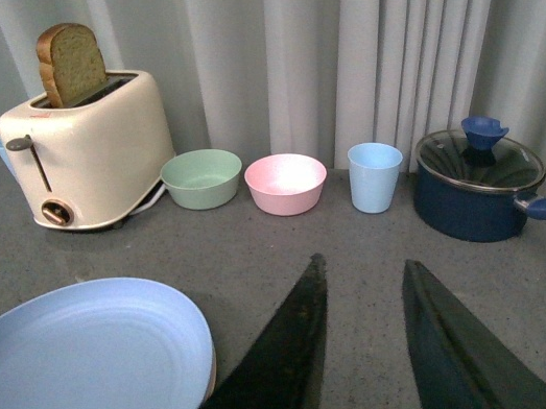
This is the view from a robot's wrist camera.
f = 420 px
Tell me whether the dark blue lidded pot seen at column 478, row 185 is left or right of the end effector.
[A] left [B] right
[B]
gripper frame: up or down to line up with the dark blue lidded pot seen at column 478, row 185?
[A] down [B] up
[A]
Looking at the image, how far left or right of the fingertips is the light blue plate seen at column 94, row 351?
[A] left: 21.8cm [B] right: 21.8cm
[A]
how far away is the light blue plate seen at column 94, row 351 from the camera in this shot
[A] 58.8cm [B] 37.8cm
[B]
